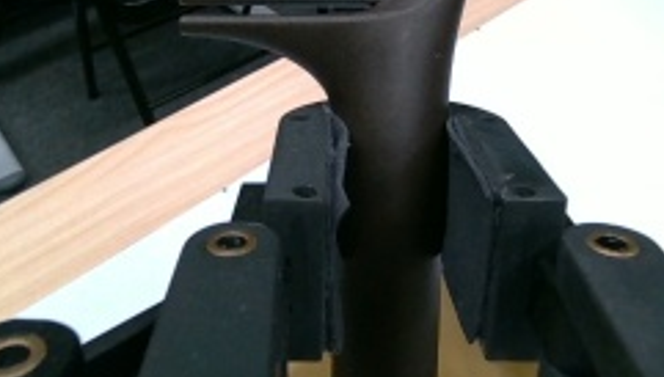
Given the spot at (254,103) and the spot at (615,251), return the one closer to the camera. Answer in a sentence.
Between the spot at (615,251) and the spot at (254,103), the nearer to the camera turns out to be the spot at (615,251).
What is the depth value of the comb at pixel (384,100) (m)? Answer in a sentence.
The z-distance from the camera to the comb at pixel (384,100) is 0.096 m.
How far does the camera sit from the spot at (439,216) (m)? Answer in a sentence.
From the look of it, the spot at (439,216) is 0.104 m from the camera.
Let me know the depth of the spot at (646,53). In m, please. Answer in a sentence.
The spot at (646,53) appears at a camera distance of 0.362 m.
How far away does the spot at (17,72) sit from the point where this was shot (m)? Answer in a sentence.
The spot at (17,72) appears at a camera distance of 1.570 m.
What's the depth to the spot at (103,64) (m)? Answer in a sentence.
From the viewpoint of this photo, the spot at (103,64) is 1.563 m away.
Report the depth value at the spot at (81,136). In m, please. Answer in a sentence.
Along the camera's viewing axis, the spot at (81,136) is 1.373 m out.
